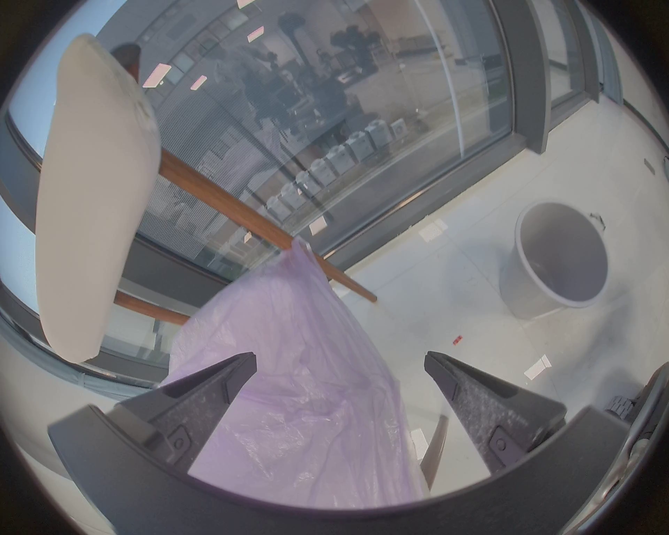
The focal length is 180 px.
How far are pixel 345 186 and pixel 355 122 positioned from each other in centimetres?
19.1

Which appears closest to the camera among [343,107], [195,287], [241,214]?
[241,214]

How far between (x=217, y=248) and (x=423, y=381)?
0.730m

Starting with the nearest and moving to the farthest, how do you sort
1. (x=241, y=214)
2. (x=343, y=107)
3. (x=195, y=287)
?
(x=241, y=214) → (x=343, y=107) → (x=195, y=287)

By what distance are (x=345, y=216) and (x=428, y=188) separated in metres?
0.328

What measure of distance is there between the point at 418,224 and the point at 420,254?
0.121 meters

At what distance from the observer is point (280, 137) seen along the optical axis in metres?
0.374

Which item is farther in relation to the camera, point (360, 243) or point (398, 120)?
point (360, 243)

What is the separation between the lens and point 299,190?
49.2cm

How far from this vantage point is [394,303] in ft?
1.797

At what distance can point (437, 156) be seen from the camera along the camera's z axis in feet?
1.720

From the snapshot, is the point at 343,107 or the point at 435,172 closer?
the point at 343,107

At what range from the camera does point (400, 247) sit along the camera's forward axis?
61.6 cm

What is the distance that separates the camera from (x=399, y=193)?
0.605 m

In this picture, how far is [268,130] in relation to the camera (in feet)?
1.154

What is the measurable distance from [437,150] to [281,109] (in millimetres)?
516

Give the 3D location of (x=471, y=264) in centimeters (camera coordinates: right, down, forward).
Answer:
(41.4, -1.2, 46.6)

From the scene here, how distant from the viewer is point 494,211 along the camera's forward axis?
0.477 metres

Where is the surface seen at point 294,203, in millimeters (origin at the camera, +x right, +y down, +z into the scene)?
(-119, -194, 517)

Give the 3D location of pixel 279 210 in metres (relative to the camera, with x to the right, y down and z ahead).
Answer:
(-0.165, -0.172, 0.518)

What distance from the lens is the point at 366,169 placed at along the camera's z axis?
1.657ft

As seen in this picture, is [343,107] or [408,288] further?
[408,288]

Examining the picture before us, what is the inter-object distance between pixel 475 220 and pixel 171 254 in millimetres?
999
